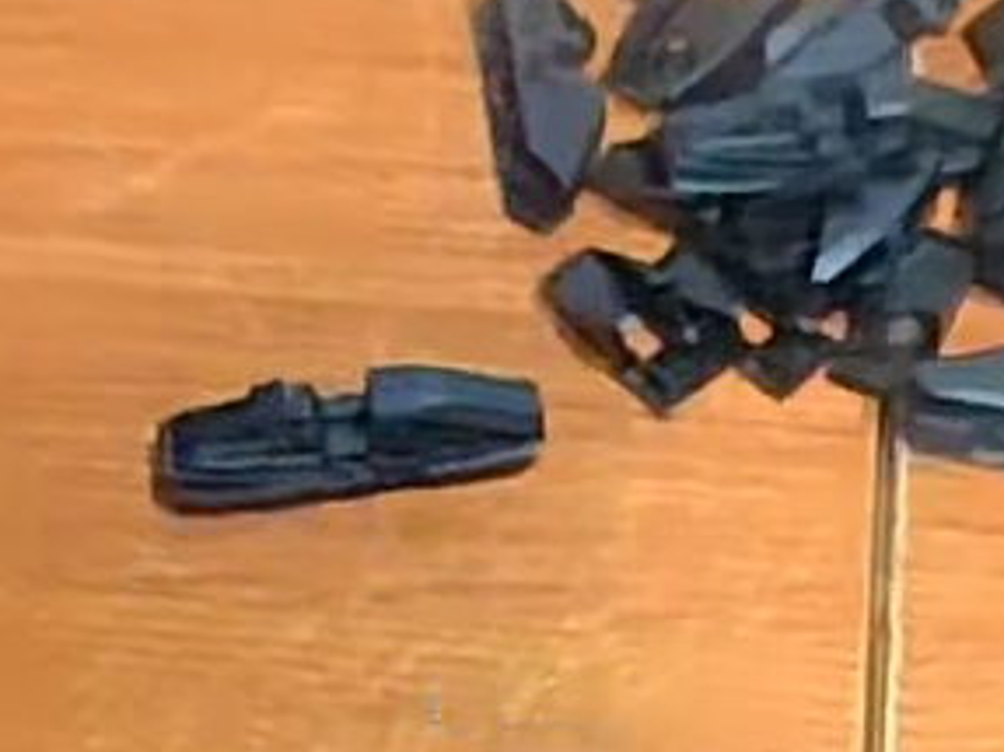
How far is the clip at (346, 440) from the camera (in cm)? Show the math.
Edges: (149, 459), (545, 410)
Real size ≈ 7.8 cm
Size in the image = √((545 - 149)² + (459 - 410)²) = 399 px
Focal length ≈ 2170 px
Distance from the camera = focal length × real size / size in the image = 2170 × 7.8 / 399 = 42.4 cm
